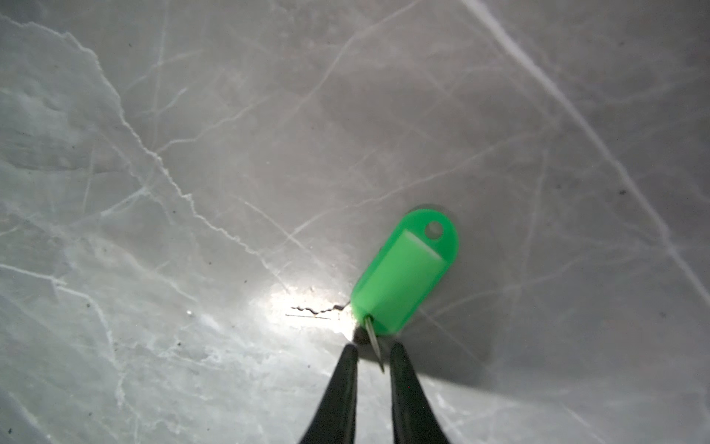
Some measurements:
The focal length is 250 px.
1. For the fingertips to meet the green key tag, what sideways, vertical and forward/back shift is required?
Right 2 cm, then up 3 cm, then forward 1 cm
